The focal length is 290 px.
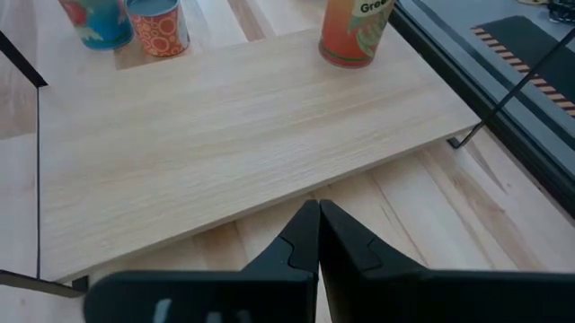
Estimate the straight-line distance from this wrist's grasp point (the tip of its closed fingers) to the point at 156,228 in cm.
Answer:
16.2

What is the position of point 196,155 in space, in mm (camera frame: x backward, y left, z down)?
(-257, 83, -7)

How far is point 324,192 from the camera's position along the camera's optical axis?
0.292 metres

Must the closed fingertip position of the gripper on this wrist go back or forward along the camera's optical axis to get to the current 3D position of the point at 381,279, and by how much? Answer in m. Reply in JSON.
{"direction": "back", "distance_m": 0.057}

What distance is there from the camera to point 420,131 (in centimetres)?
28.9

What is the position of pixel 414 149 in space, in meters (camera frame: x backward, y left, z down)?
(-0.282, -0.119, -0.014)

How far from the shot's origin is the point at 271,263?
0.062m

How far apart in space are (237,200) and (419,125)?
193 millimetres

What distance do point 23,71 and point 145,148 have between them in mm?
139

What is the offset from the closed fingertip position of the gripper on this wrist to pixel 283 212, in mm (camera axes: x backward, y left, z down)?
(-169, 18, 28)

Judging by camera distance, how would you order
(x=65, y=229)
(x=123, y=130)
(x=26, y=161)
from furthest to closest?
(x=26, y=161)
(x=123, y=130)
(x=65, y=229)

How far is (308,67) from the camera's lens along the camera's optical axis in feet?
1.074

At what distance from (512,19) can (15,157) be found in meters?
2.944

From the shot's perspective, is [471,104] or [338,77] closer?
[338,77]

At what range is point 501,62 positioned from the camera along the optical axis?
1.908m

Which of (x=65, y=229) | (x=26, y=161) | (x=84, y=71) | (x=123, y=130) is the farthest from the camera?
(x=84, y=71)

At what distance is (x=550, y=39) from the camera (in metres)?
2.079

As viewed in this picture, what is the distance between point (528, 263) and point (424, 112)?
0.555 feet

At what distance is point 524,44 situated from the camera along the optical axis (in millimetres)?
2027

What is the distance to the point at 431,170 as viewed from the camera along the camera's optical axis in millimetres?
313

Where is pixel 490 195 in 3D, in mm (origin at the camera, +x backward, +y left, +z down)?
(-302, -208, 33)

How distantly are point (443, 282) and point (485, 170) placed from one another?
0.345 meters

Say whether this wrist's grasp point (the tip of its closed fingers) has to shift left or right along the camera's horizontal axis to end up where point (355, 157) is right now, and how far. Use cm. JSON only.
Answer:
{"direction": "right", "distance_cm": 4.8}

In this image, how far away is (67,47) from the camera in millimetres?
382

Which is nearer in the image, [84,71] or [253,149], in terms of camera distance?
[253,149]

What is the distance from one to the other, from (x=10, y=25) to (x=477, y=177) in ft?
2.046

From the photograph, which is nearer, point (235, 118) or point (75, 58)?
point (235, 118)
